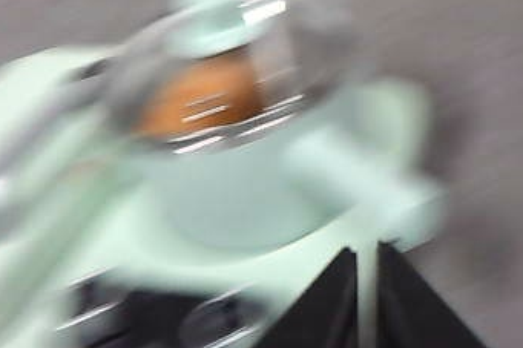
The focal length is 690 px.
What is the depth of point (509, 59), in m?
0.590
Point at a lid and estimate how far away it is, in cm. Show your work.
Pixel: (244, 52)
Endpoints: (111, 116), (343, 0)
Span in the image = sqrt((343 - 111)^2 + (116 - 0)^2) = 259 px
True span: about 15.0 cm
Depth = focal length * true span / span in the image = 690 * 15.0 / 259 = 40.0 cm
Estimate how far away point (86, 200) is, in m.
0.430
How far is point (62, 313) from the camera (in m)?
0.388
